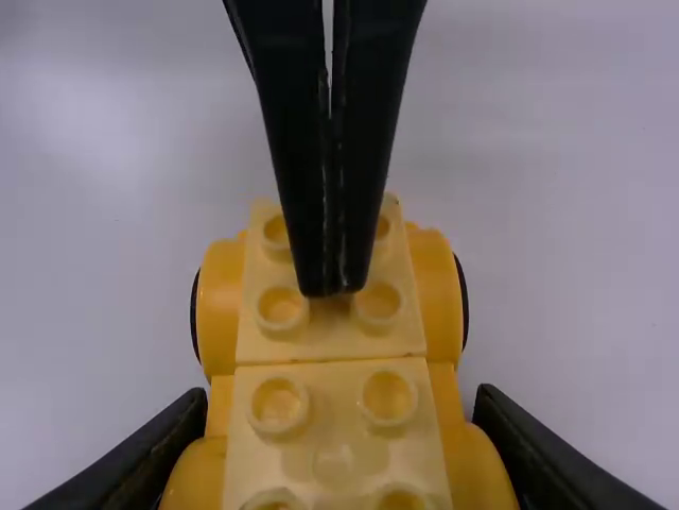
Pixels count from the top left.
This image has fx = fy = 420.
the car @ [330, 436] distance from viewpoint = 6 cm.
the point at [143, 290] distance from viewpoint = 12 cm.
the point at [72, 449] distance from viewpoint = 10 cm.
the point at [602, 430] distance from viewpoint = 10 cm.
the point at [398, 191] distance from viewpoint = 15 cm.
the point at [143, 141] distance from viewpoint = 16 cm.
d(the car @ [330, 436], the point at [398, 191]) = 10 cm.
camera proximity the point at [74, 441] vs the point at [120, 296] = The point at [74, 441].
